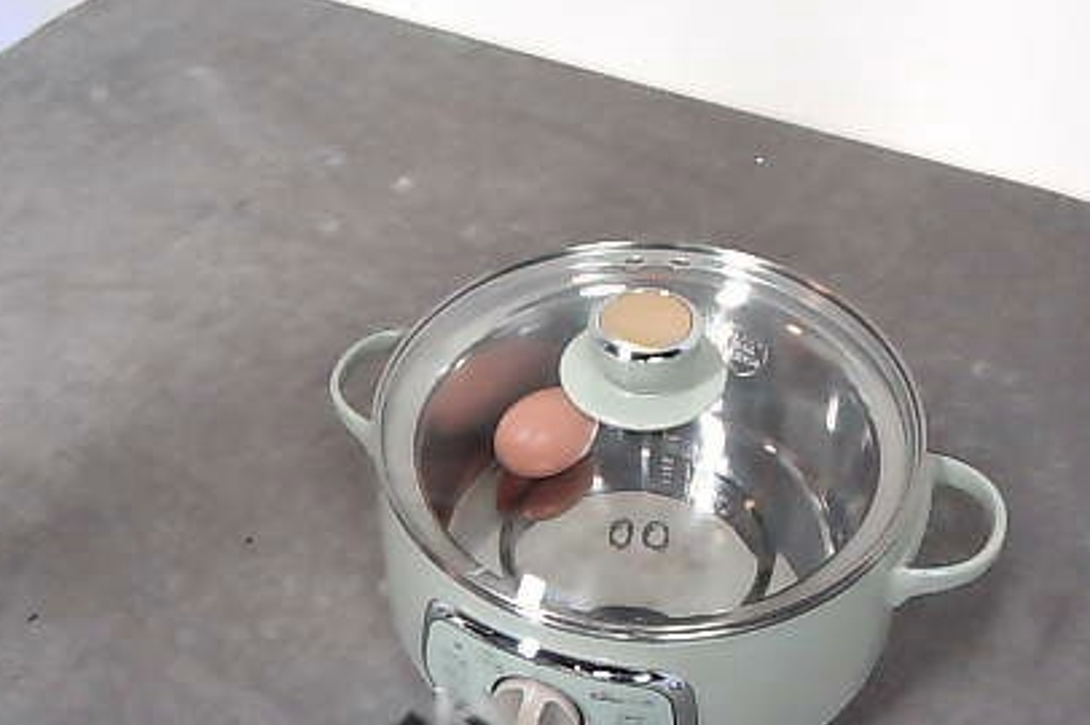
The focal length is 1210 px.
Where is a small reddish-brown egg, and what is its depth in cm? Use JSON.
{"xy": [543, 436], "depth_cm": 60.6}
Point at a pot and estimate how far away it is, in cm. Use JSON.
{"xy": [661, 645], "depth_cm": 46.1}
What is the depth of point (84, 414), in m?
0.751
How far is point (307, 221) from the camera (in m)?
0.863
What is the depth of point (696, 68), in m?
0.915
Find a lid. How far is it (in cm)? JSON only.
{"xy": [739, 484], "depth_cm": 63.0}
